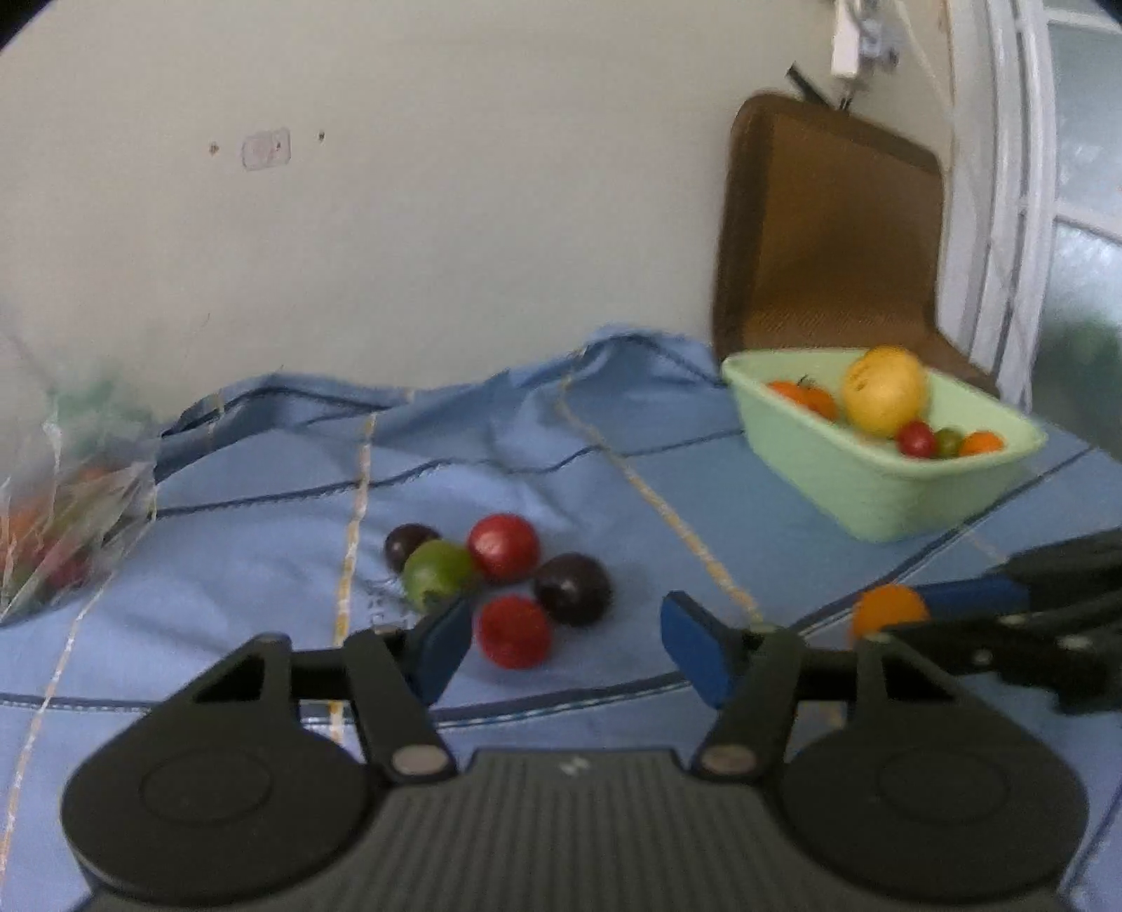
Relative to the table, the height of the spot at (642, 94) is 23.7 centimetres.
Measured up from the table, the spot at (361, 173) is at 17.6 centimetres.
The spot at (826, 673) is 6.2 centimetres above the table.
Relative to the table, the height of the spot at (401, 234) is 12.9 centimetres.
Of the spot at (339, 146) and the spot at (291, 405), the spot at (291, 405) is lower.
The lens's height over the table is 13.8 centimetres.
